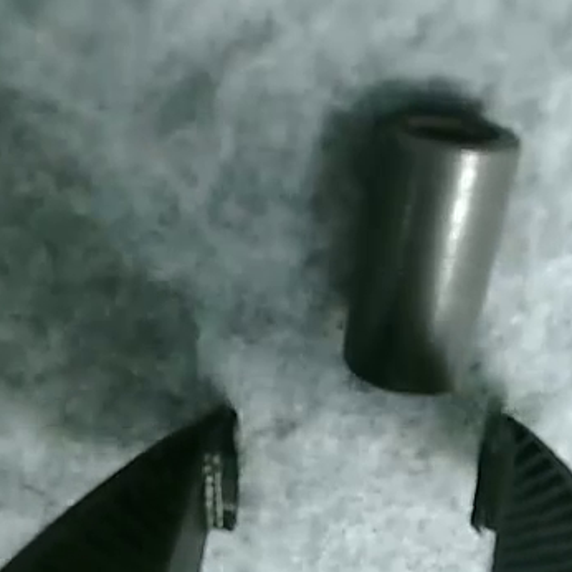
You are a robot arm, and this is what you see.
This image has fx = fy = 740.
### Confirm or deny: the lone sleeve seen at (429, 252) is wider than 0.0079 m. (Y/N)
Y

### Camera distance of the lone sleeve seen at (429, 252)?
I'd say 10.0 cm.

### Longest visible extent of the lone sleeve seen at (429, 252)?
4.0 cm, roughly.

